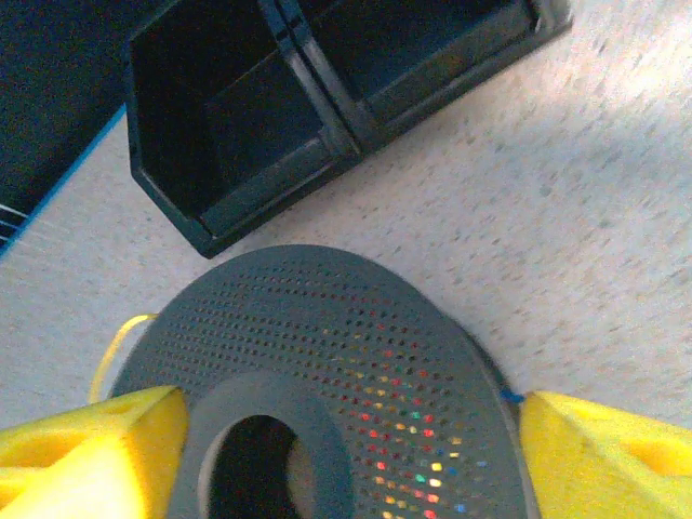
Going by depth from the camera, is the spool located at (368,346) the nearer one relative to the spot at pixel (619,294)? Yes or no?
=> Yes.
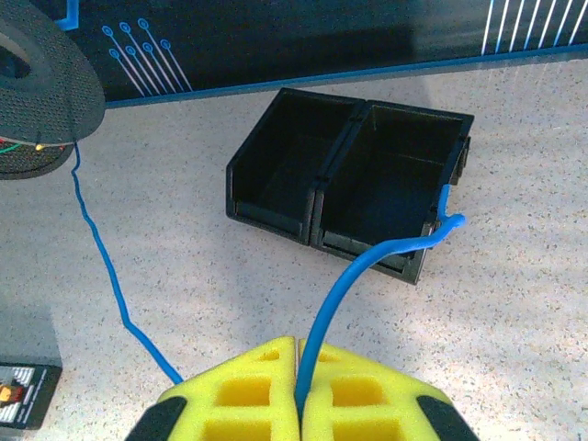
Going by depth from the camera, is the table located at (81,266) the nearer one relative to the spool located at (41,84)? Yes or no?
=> No.
